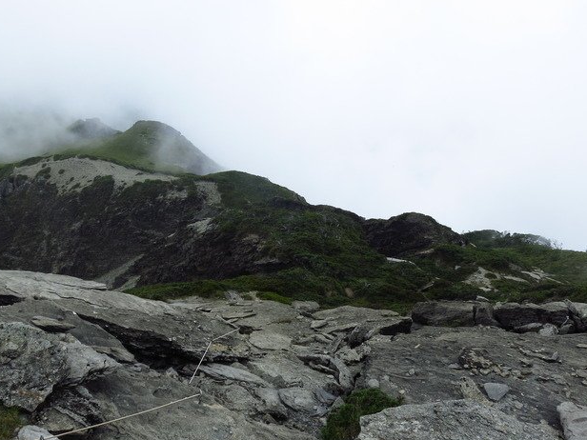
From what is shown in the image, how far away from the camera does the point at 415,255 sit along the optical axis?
72.0 metres

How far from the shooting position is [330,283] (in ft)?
168

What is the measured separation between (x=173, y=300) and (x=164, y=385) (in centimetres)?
2711

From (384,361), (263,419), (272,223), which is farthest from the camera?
(272,223)

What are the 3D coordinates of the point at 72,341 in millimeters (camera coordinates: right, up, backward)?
(-6629, -3659, -12209)

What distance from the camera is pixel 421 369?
49.2ft

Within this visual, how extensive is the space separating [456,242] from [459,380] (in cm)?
6932

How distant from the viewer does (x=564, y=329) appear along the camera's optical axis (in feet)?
67.7

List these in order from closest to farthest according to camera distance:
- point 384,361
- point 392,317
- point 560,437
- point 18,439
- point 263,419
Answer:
point 18,439, point 560,437, point 263,419, point 384,361, point 392,317

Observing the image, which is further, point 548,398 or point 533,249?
point 533,249

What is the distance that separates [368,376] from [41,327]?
35.0 ft

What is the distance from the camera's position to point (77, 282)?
20.6m

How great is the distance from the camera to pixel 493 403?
500 inches

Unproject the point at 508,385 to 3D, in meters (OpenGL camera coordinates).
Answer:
(6.21, -4.89, -13.57)

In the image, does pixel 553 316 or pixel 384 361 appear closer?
pixel 384 361

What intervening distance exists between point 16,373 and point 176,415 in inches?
167

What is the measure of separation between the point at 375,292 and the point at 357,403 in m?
37.6

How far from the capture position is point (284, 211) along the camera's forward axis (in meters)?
76.6

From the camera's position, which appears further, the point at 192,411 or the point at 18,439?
the point at 192,411

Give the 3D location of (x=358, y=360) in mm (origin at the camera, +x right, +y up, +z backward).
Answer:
(2538, -5798, -18155)

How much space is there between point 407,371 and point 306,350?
648 cm

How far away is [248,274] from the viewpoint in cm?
5899

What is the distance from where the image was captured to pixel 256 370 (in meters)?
16.6
